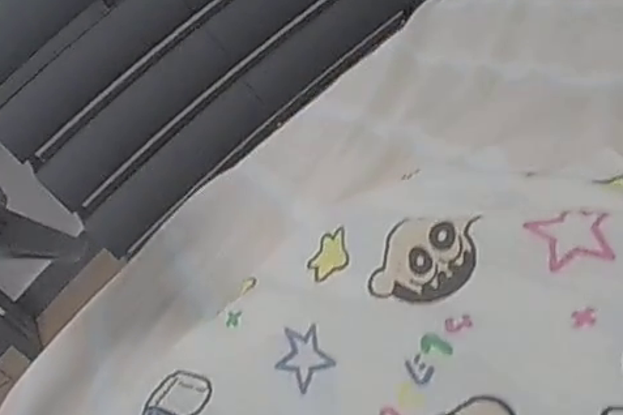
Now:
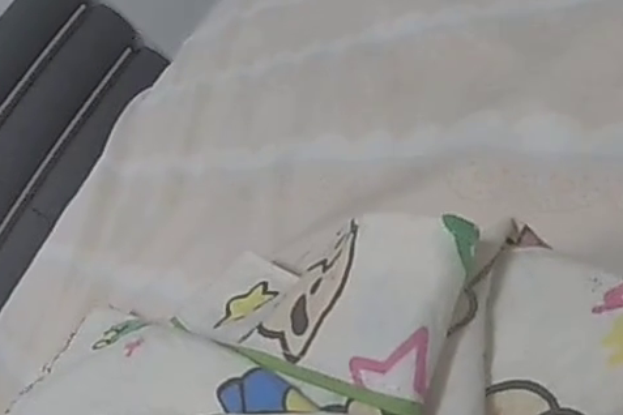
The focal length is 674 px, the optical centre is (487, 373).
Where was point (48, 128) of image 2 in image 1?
[282, 13]
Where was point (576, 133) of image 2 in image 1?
out of view
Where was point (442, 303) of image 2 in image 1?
out of view
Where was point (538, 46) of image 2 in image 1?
out of view
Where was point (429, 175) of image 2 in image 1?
out of view
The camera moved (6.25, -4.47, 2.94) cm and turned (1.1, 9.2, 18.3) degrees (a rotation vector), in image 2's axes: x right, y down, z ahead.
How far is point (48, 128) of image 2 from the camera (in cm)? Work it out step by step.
In image 1: (282, 13)
Lens distortion: too large to triangulate
Depth by eye ≈ 155.6 cm
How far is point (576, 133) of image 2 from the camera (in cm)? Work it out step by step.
In image 1: out of view, so can't triangulate
Depth by eye ≈ 19.8 cm
